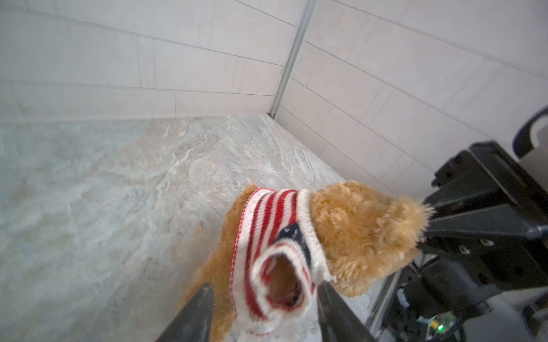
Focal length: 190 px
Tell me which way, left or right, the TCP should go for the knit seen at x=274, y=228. right
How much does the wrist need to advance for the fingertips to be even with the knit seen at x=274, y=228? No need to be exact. 0.06 m
